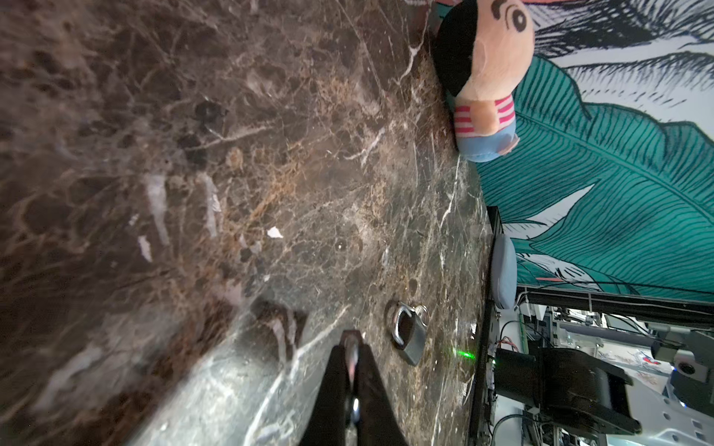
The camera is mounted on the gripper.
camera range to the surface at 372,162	19.0 cm
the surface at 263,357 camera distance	11.4 cm
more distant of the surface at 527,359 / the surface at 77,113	The surface at 527,359
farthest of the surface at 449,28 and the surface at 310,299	The surface at 449,28
